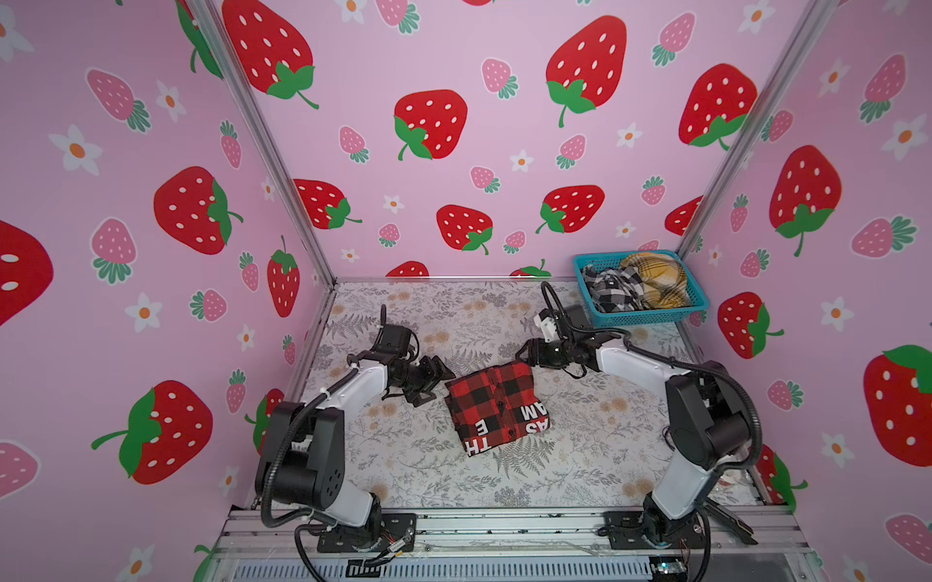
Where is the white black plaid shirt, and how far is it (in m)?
(623, 282), 1.101 m
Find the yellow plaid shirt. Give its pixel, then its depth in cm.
(664, 280), 108.6 cm
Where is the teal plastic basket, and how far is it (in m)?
(657, 285), 1.100 m
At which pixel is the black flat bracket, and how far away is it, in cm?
(744, 531), 73.9 cm
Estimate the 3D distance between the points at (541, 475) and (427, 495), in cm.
26.7
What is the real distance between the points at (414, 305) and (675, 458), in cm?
83.5
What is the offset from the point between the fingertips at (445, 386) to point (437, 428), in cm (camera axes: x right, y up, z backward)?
-2.2, -11.1, -0.8
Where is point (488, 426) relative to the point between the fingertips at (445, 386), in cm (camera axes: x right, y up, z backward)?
10.6, -8.7, 4.8
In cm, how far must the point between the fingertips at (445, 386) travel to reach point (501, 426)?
16.9
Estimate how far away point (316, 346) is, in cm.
108.0
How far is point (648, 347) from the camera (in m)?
1.068
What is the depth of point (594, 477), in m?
0.830
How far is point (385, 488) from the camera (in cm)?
81.3
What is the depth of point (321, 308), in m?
1.219
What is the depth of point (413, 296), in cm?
119.4
